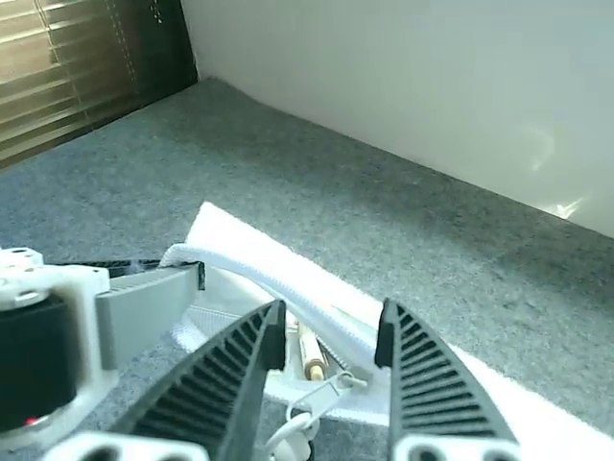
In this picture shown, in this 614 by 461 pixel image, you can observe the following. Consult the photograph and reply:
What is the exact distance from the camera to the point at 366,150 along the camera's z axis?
0.557 m

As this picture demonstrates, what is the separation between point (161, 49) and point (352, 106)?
34.3 centimetres

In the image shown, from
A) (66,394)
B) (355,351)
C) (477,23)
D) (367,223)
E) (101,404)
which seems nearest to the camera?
(66,394)

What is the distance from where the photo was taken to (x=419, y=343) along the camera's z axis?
0.345ft

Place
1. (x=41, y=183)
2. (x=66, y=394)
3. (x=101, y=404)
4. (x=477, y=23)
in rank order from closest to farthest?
(x=66, y=394), (x=101, y=404), (x=477, y=23), (x=41, y=183)

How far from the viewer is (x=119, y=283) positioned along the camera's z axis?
0.143 metres

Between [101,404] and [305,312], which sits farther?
[101,404]

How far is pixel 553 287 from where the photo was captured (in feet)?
1.272

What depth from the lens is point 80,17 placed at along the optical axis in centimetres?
59.7

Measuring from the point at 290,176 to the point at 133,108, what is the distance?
35.0 cm

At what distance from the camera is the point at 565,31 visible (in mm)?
352

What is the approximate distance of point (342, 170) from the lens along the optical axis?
0.528 metres

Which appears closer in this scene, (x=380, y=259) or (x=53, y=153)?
(x=380, y=259)

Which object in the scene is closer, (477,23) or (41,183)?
(477,23)

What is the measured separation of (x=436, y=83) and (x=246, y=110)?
0.301 m

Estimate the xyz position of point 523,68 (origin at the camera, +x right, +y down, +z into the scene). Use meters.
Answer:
(0.185, -0.146, 0.391)

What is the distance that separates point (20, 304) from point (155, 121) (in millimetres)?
579

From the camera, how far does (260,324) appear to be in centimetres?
11.7

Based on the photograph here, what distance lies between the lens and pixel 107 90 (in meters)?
0.670

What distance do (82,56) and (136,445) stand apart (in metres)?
0.695

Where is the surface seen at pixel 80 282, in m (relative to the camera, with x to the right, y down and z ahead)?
(-0.066, 0.014, 0.120)

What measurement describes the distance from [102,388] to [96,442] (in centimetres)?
6.6

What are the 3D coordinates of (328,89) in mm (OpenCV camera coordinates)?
(13, -182, 559)
